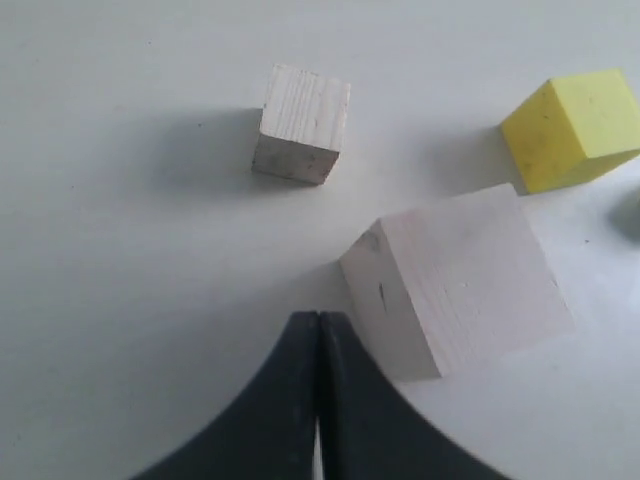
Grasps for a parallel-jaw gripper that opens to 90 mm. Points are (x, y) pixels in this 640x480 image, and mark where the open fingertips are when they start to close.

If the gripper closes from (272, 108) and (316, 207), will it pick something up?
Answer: No

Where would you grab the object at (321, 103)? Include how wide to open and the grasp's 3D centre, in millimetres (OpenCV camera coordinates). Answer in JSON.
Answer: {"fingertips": [[242, 119], [349, 145]], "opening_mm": 70, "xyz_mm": [-14, -55, 316]}

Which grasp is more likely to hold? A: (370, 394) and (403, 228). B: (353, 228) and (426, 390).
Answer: B

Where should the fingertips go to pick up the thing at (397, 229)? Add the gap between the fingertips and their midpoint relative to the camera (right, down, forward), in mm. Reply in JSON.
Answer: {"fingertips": [[366, 222], [425, 388]], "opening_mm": 90, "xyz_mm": [40, 44, 259]}

